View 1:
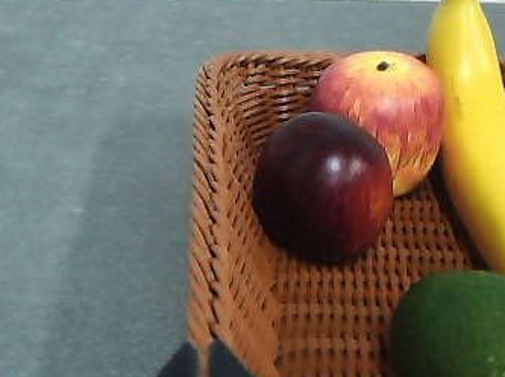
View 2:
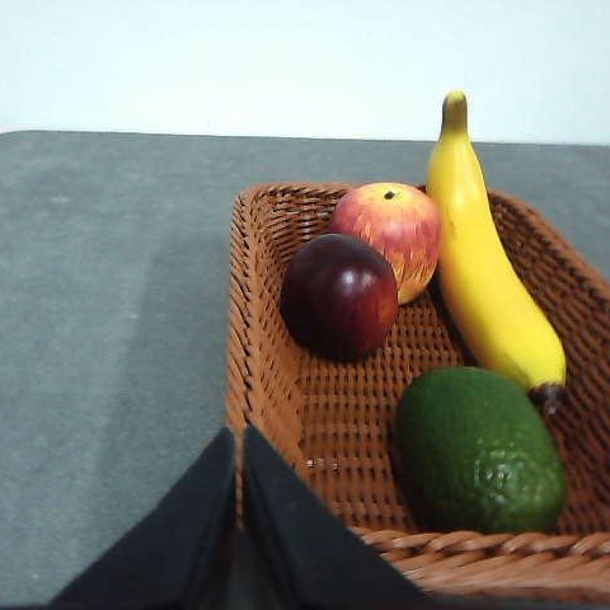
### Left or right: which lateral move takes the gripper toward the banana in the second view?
Right

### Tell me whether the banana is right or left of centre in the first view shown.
Right

